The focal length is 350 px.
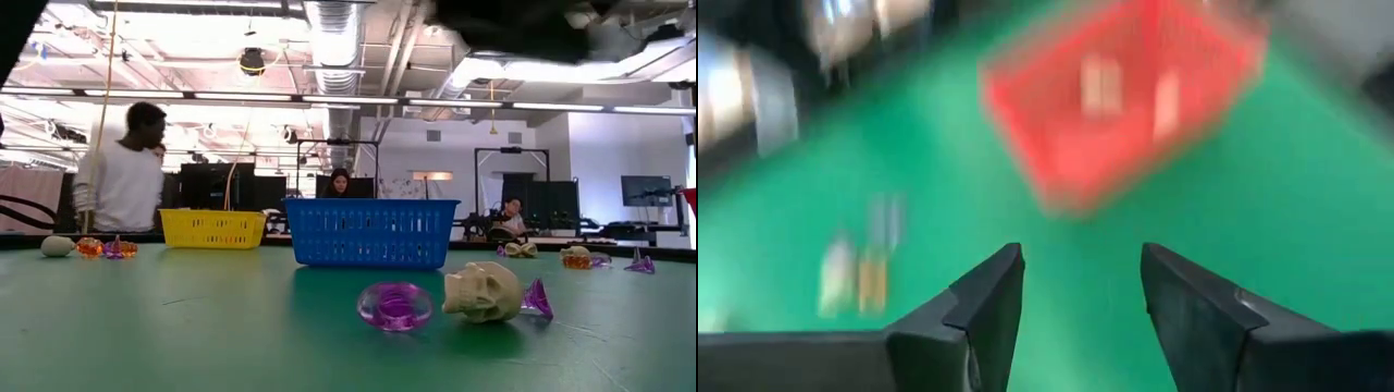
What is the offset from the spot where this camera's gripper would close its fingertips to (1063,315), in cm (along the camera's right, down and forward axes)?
(-0.2, 5.3, 10.7)

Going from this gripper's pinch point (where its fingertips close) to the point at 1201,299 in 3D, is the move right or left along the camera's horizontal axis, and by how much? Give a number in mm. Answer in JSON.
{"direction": "right", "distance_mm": 21}

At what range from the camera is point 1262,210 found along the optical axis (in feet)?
0.675

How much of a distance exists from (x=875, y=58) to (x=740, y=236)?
8.18 inches

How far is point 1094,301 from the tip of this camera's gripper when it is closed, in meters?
0.115

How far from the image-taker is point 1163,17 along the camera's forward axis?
0.787 feet

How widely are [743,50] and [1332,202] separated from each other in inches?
17.39

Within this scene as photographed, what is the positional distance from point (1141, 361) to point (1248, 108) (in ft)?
0.570

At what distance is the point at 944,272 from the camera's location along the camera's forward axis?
0.817 ft

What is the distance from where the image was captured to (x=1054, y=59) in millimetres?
243

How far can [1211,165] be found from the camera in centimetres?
22.3

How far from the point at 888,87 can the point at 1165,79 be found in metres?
0.250

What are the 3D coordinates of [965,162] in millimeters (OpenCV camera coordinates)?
(-65, -28, 277)

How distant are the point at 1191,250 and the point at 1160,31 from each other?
153mm

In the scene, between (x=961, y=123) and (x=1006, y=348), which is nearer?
(x=1006, y=348)

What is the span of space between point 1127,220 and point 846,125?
275 millimetres

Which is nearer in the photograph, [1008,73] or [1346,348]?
[1346,348]

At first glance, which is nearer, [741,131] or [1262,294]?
[1262,294]

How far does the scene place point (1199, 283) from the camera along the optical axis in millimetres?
76

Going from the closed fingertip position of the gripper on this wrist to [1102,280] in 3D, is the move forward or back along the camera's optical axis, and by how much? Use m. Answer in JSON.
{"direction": "forward", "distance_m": 0.108}

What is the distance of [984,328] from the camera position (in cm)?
6.7

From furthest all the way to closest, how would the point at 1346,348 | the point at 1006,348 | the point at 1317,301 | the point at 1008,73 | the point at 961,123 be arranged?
the point at 961,123 > the point at 1008,73 > the point at 1317,301 > the point at 1006,348 > the point at 1346,348

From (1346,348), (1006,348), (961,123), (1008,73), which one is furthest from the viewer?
(961,123)

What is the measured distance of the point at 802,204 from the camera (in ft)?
1.021

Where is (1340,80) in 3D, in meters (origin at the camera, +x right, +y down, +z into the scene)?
(0.182, -0.073, 0.218)

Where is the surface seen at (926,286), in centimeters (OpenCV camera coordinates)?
(-8.7, 6.2, 24.9)

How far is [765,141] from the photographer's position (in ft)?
1.162
